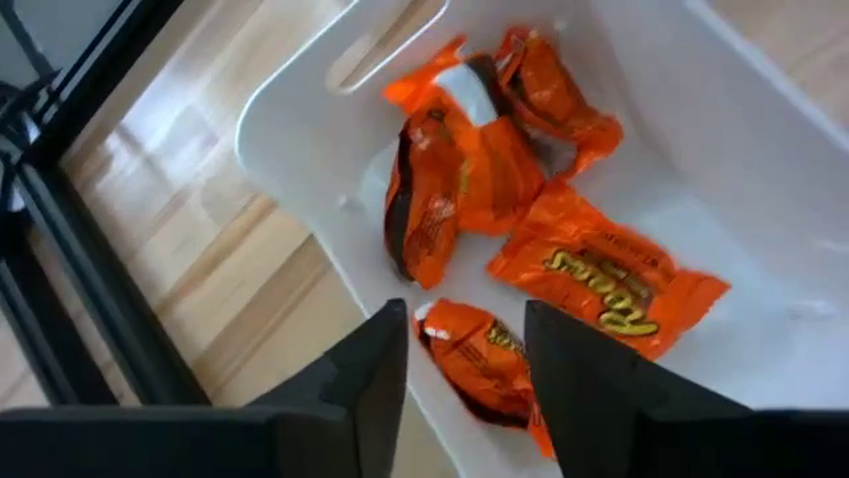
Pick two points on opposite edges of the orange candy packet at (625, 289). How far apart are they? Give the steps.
Physical size ≈ 6.9 cm
Edge pixels: (521, 224), (688, 328)
Size in the image = √((688 - 521)² + (328 - 224)²) = 197 px
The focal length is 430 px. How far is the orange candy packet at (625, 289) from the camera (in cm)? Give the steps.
Distance = focal length · physical size / size in the image = 430 · 6.9 / 197 = 15.1 cm
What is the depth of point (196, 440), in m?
0.035
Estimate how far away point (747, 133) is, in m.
0.126
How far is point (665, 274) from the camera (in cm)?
14.8
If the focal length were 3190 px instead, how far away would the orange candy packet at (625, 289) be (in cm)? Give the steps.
Distance = focal length · physical size / size in the image = 3190 · 6.9 / 197 = 111.7 cm
